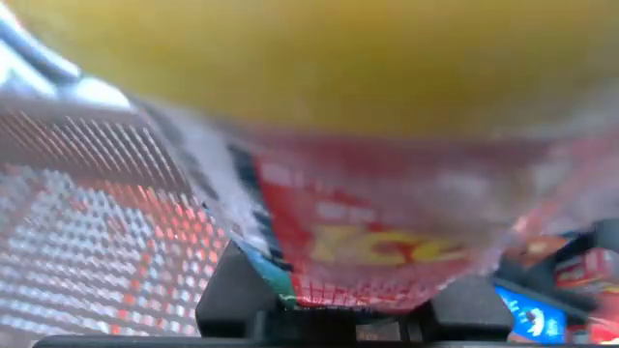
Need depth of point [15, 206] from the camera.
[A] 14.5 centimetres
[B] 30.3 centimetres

B

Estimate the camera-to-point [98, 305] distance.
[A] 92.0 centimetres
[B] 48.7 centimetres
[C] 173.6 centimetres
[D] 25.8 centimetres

D

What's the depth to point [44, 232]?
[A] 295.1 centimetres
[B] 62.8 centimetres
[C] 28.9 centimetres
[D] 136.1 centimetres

C

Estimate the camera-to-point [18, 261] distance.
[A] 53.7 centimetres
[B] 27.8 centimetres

B

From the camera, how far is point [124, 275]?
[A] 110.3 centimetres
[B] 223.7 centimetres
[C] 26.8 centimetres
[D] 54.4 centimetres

C

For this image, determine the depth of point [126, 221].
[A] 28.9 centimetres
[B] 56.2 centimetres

A

